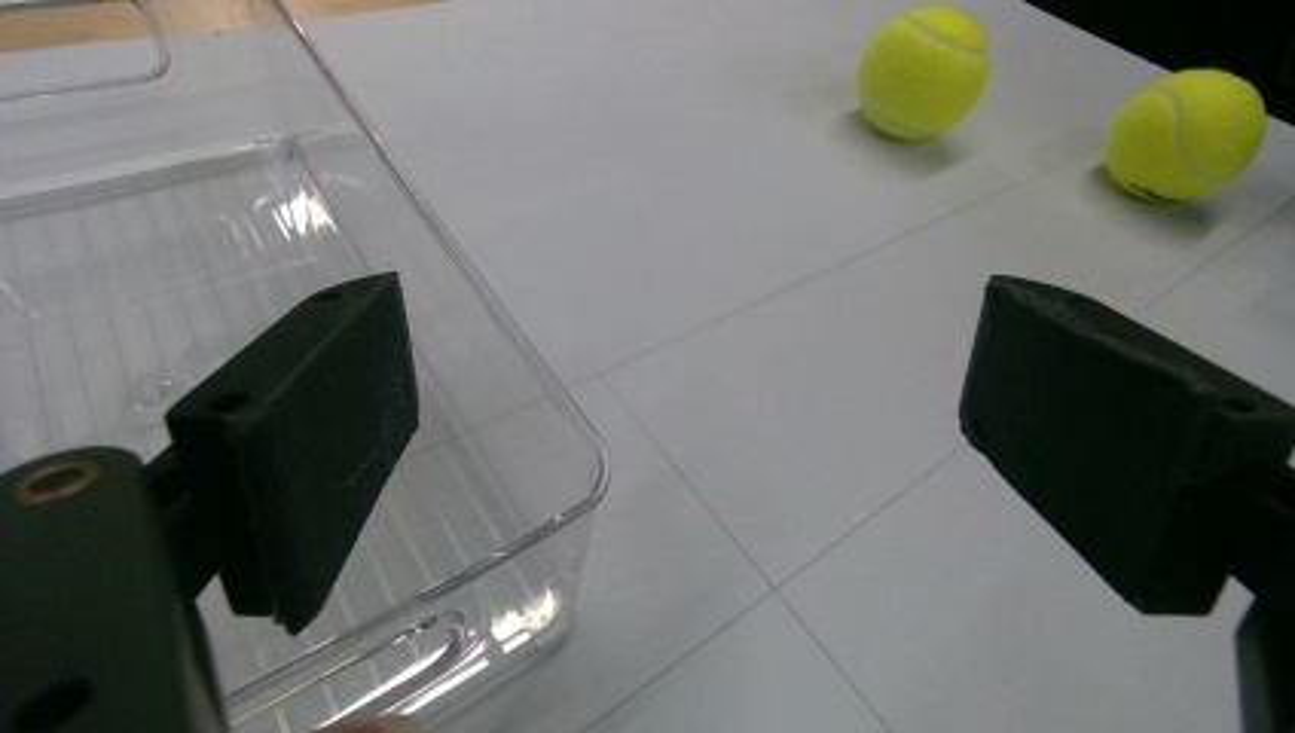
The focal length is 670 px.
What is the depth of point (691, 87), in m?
0.381
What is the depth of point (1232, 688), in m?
0.190
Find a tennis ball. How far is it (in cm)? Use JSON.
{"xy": [1183, 135], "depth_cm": 33.0}
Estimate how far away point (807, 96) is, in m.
0.396
